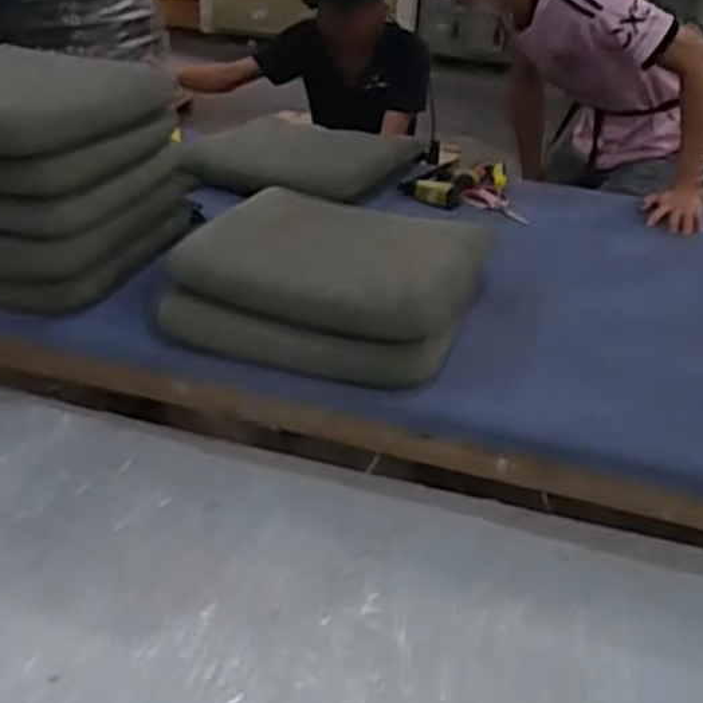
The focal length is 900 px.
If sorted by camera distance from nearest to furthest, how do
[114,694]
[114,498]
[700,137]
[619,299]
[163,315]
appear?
[114,694]
[114,498]
[163,315]
[619,299]
[700,137]

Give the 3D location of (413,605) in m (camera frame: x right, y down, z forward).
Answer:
(0.078, 0.319, 1.141)

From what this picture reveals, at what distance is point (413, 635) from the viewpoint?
1.102 meters

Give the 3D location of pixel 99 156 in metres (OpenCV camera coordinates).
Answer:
(-0.383, -0.297, 1.363)

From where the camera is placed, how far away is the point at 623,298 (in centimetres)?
162.4

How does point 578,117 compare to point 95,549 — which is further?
point 578,117

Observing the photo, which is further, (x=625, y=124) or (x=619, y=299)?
(x=625, y=124)

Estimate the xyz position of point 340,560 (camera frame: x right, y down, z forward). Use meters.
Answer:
(-0.015, 0.276, 1.202)

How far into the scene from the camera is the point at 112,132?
138.7 centimetres

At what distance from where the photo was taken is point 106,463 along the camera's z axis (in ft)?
4.388

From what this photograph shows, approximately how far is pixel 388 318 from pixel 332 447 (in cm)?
22.7

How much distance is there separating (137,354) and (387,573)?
553 millimetres

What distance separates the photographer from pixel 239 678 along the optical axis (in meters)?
1.029

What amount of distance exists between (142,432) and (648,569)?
2.514 feet

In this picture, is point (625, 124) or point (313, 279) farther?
point (625, 124)

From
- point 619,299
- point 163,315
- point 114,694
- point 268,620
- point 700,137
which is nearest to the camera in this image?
point 114,694

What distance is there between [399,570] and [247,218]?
606 mm

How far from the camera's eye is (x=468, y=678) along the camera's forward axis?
3.434 ft

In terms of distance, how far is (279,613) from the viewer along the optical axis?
1.123m

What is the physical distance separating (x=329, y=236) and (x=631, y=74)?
33.82 inches

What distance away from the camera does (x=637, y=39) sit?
5.775 feet

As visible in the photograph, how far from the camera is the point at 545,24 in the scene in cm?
184.8

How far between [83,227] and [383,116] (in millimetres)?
1256
